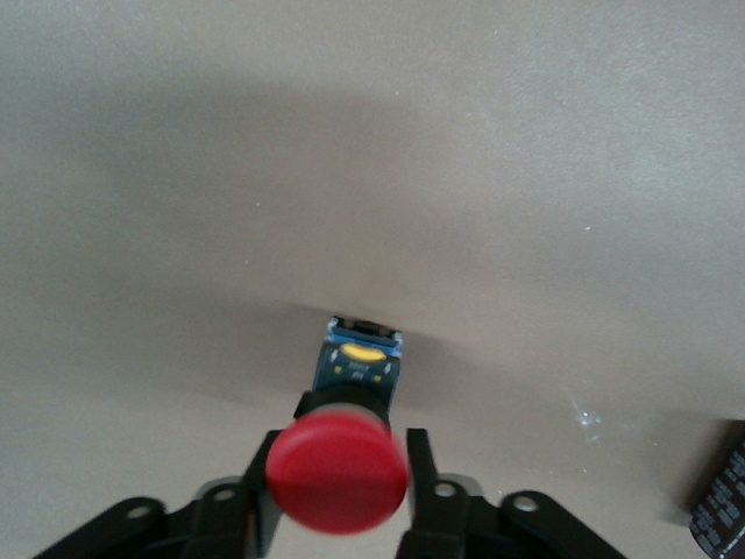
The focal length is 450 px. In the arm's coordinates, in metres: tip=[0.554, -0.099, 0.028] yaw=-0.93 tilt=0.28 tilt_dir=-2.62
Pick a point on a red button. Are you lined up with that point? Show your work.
Red button: at (338, 475)
Going straight down, the gripper lands at: (347, 455)
Error right in the image ≈ 0.002 m
Error up in the image ≈ 0.024 m (measured parallel to the ground, though from here the point appears below the landing spot)
Image right, in the arm's axes = (cos(yaw), sin(yaw)) = (cos(-0.93), sin(-0.93)) = (0.598, -0.802)
Image up, in the arm's axes = (-sin(yaw), cos(yaw)) = (0.802, 0.598)
Move = error right × image right + error up × image up = 0.002 × (0.598, -0.802) + 0.024 × (0.802, 0.598) = (0.020, 0.013) m
New position = tip + move = (0.554, -0.099) + (0.020, 0.013) = (0.574, -0.086) m
Distance to move = √(0.020² + 0.013²) = 0.024 m
Lined up (within 0.02 m)? 0.024 ≥ 0.02, so no
